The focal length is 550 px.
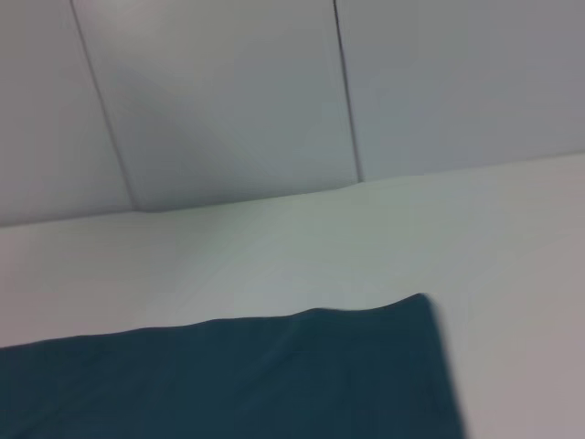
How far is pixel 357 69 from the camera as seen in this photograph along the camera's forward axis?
2.604 ft

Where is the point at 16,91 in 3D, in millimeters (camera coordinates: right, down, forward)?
(-445, -207, 888)

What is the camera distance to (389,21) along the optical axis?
30.11 inches

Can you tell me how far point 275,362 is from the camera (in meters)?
0.464

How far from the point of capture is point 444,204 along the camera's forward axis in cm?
73.8

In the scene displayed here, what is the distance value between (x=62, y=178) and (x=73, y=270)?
251 mm

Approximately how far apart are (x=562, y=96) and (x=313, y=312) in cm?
50.7

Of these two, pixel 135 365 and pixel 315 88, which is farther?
pixel 315 88

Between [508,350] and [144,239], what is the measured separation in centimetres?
55.2

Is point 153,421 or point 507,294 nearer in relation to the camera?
point 153,421

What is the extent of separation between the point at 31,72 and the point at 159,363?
1.944ft

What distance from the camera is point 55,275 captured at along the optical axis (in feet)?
2.435

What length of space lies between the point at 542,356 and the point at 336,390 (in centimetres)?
15.5

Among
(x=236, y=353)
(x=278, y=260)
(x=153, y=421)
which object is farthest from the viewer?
(x=278, y=260)

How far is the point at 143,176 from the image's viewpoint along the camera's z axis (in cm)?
90.1

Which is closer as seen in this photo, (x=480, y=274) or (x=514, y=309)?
(x=514, y=309)

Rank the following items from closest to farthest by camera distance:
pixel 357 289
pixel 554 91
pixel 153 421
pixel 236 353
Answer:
pixel 153 421 < pixel 236 353 < pixel 357 289 < pixel 554 91

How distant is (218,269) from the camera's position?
2.192ft

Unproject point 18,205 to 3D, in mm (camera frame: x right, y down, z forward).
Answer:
(-488, -30, 980)

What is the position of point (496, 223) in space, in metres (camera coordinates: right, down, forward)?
(0.234, 0.002, 0.654)

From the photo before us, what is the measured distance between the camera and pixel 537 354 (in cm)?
41.8

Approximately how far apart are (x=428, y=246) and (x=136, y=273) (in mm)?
360

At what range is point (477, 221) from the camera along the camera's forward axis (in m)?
0.669
